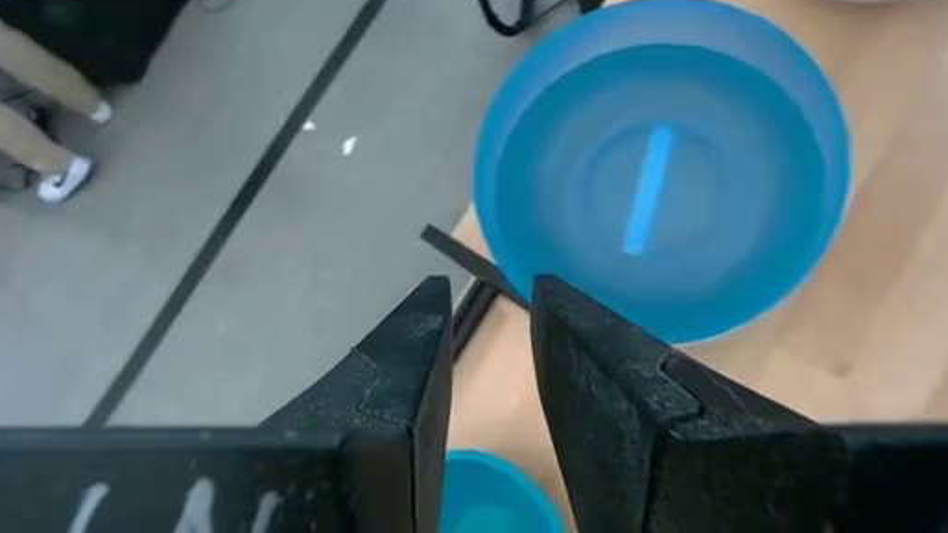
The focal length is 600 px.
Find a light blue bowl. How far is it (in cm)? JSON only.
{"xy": [668, 163], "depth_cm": 31.8}
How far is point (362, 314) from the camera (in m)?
1.55
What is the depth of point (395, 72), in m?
1.76
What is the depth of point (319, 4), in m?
1.98
